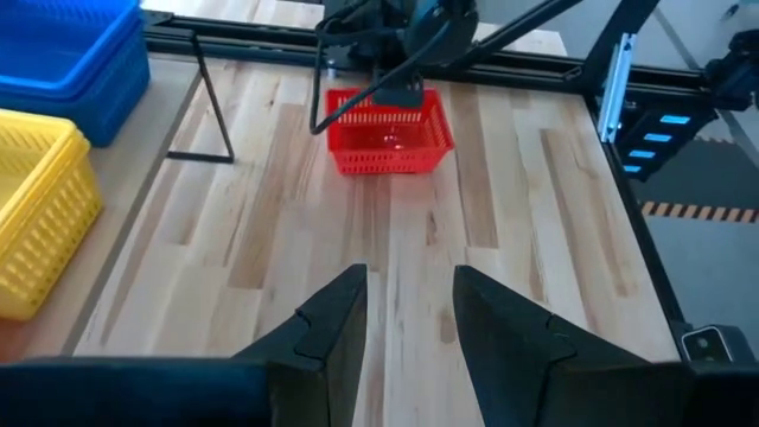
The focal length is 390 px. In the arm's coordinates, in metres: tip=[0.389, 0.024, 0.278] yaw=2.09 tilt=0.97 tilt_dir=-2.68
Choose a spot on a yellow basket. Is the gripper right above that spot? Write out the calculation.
Yellow basket: pixel (51, 201)
Going straight down, the gripper lands at: (369, 424)
Gap right in the image ≈ -0.197 m
Gap up in the image ≈ 0.088 m
Image right, in the arm's axes = (cos(yaw), sin(yaw)) = (cos(2.09), sin(2.09)) = (-0.496, 0.868)
Image up, in the arm's axes = (-sin(yaw), cos(yaw)) = (-0.868, -0.496)
Move = gap right × image right + gap up × image up = -0.197 × (-0.496, 0.868) + 0.088 × (-0.868, -0.496) = (0.021, -0.215) m
Goal = tip + move = (0.389, 0.024) + (0.021, -0.215) = (0.410, -0.191) m
Length of the move = √(0.021² + (-0.215)²) = 0.216 m
Lined up (within 0.02 m)? 0.216 ≥ 0.02, so no
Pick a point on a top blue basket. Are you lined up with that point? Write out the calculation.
Top blue basket: pixel (62, 34)
Going straight down, the gripper lands at: (369, 424)
Gap right in the image ≈ -0.274 m
Gap up in the image ≈ 0.266 m
Image right, in the arm's axes = (cos(yaw), sin(yaw)) = (cos(2.09), sin(2.09)) = (-0.496, 0.868)
Image up, in the arm's axes = (-sin(yaw), cos(yaw)) = (-0.868, -0.496)
Move = gap right × image right + gap up × image up = -0.274 × (-0.496, 0.868) + 0.266 × (-0.868, -0.496) = (-0.095, -0.370) m
Goal = tip + move = (0.389, 0.024) + (-0.095, -0.370) = (0.294, -0.346) m
Length of the move = √((-0.095)² + (-0.370)²) = 0.382 m
Lined up (within 0.02 m)? 0.382 ≥ 0.02, so no
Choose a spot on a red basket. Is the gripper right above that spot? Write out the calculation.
Red basket: pixel (388, 140)
Going straight down, the gripper lands at: (369, 424)
Gap right in the image ≈ 0.020 m
Gap up in the image ≈ 0.349 m
Image right, in the arm's axes = (cos(yaw), sin(yaw)) = (cos(2.09), sin(2.09)) = (-0.496, 0.868)
Image up, in the arm's axes = (-sin(yaw), cos(yaw)) = (-0.868, -0.496)
Move = gap right × image right + gap up × image up = 0.020 × (-0.496, 0.868) + 0.349 × (-0.868, -0.496) = (-0.313, -0.156) m
Goal = tip + move = (0.389, 0.024) + (-0.313, -0.156) = (0.076, -0.132) m
Length of the move = √((-0.313)² + (-0.156)²) = 0.350 m
Lined up (within 0.02 m)? 0.350 ≥ 0.02, so no
